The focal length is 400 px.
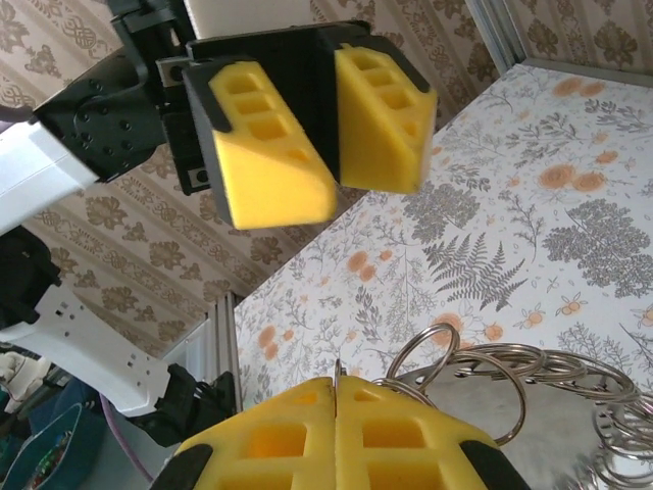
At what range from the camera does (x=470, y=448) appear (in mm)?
61

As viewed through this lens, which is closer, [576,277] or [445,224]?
[576,277]

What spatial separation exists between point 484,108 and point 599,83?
0.174 metres

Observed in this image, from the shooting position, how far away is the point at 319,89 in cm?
17.4

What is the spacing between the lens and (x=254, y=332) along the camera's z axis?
0.714 m

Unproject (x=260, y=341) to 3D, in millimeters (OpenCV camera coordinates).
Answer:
(-118, 166, 685)

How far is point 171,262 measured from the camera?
31.52 inches

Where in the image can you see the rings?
(490, 373)

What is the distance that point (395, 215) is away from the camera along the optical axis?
659 millimetres

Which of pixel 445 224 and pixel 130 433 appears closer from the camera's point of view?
pixel 445 224

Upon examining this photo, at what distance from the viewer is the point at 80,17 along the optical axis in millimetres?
570

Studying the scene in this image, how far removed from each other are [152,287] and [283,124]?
0.784m

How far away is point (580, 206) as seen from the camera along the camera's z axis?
451 mm

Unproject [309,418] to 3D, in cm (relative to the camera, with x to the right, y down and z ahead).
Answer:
(-0.4, 3.1, 7.1)

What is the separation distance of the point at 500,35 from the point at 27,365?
61.99 inches

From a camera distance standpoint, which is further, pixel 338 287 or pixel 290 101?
pixel 338 287

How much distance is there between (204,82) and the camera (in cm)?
13.2

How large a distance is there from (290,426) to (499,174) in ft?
1.865
